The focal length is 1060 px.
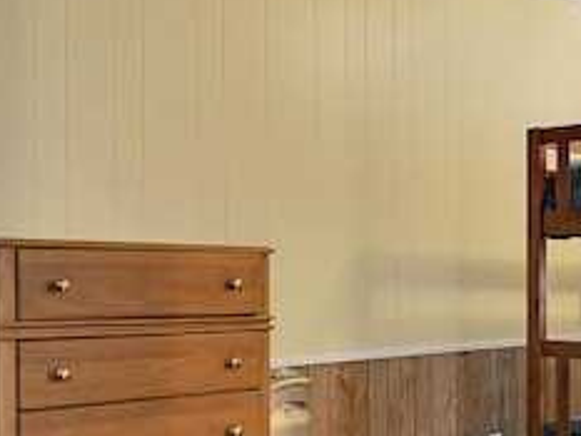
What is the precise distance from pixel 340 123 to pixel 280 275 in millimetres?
615

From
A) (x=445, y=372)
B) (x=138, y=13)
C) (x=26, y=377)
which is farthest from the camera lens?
(x=445, y=372)

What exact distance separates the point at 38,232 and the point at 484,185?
1950 mm

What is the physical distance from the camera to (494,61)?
14.5ft

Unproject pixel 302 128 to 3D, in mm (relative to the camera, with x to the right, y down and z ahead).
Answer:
(51, -308, 3742)

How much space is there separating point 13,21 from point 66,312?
3.18 ft

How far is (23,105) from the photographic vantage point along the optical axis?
123 inches

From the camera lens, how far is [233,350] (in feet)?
9.42

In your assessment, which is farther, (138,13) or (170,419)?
(138,13)

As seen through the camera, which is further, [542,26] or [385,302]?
[542,26]

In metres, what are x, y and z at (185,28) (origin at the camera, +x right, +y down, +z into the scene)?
(-0.31, -0.59, 3.46)

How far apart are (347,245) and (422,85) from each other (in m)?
0.75

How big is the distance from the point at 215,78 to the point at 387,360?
3.92 feet

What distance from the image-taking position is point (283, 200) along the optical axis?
3.67 metres

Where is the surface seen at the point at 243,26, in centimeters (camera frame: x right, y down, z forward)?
(-14, -62, 360)

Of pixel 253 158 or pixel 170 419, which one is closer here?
pixel 170 419

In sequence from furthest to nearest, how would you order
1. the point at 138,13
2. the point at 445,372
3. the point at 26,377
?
the point at 445,372
the point at 138,13
the point at 26,377

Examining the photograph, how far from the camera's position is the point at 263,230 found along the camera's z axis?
3.60 metres

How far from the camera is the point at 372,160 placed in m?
3.95

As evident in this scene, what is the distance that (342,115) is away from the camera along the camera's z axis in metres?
3.86

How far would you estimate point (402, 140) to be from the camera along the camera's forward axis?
4058 mm

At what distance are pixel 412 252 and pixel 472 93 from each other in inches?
29.7

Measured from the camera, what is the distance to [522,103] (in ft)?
14.9
